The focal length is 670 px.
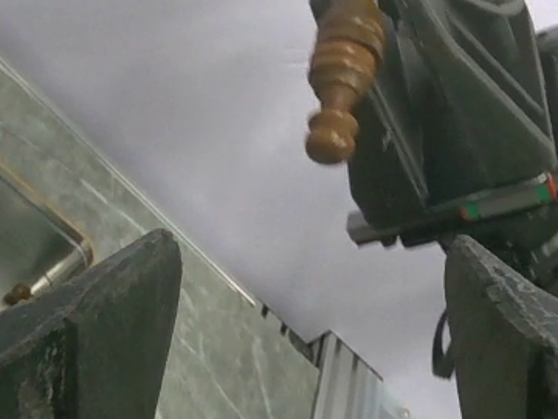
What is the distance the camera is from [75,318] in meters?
0.099

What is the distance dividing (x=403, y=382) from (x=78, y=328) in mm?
741

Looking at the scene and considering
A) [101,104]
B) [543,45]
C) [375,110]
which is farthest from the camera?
[101,104]

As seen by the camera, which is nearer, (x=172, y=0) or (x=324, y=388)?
(x=172, y=0)

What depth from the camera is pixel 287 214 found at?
2.328 feet

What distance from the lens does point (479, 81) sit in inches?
6.88

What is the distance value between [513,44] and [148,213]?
48.1 centimetres

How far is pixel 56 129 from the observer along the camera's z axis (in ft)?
2.055

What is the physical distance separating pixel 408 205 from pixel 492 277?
0.103 m

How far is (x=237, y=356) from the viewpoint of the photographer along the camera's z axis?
634mm

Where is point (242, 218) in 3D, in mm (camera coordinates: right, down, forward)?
(-37, 8, 719)

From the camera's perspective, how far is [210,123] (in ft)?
2.209

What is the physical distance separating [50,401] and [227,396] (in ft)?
1.708

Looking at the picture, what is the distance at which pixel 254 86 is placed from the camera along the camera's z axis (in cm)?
64.8

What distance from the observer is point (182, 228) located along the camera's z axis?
2.269 ft

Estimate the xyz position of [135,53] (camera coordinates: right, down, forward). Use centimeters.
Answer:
(-13.7, -15.1, 65.1)

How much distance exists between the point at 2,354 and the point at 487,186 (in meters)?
0.155

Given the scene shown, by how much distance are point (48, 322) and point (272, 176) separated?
0.596 meters

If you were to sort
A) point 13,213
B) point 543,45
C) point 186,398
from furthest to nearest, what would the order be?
point 186,398, point 13,213, point 543,45

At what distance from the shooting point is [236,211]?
71.8cm

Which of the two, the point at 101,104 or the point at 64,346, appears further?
the point at 101,104

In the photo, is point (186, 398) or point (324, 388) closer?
point (186, 398)

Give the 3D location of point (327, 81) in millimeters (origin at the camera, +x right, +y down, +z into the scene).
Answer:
(12, -30, 155)
